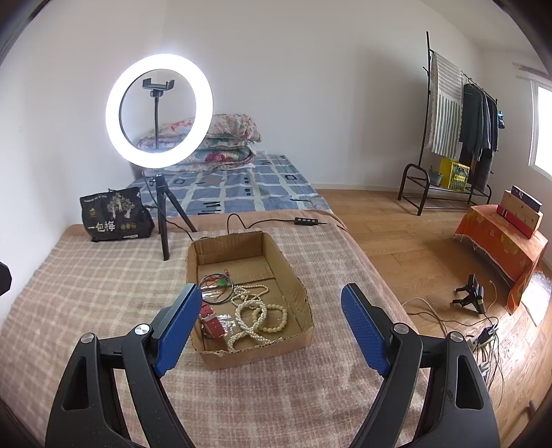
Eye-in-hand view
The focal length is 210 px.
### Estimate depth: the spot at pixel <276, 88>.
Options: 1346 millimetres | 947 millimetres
1346 millimetres

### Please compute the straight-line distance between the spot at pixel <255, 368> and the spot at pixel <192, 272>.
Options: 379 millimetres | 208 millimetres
208 millimetres

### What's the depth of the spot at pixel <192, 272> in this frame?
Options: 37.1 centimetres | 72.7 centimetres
37.1 centimetres

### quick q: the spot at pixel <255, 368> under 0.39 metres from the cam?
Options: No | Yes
Yes

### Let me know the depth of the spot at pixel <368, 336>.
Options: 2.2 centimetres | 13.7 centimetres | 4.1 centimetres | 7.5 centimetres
7.5 centimetres

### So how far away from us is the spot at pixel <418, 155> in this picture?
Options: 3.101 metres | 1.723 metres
1.723 metres

